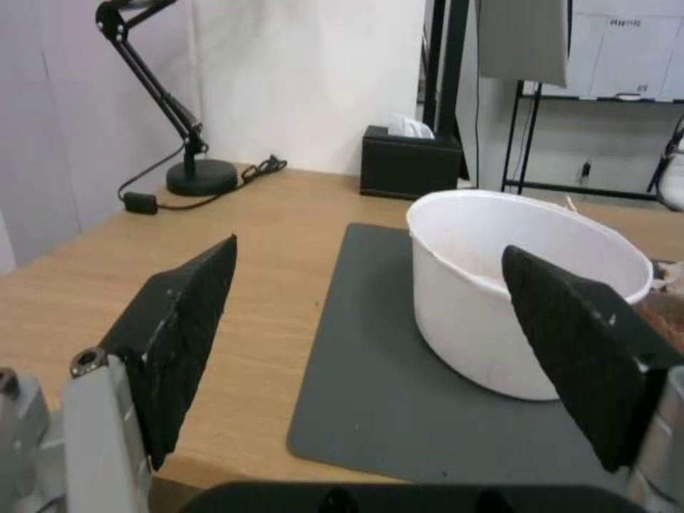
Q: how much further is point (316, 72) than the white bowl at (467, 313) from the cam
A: 50.9 centimetres
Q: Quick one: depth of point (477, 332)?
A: 29.5 centimetres
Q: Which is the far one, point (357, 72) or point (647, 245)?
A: point (357, 72)
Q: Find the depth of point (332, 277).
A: 47.1 centimetres
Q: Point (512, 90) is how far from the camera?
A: 273.5 centimetres
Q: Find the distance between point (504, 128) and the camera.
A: 285.5 centimetres
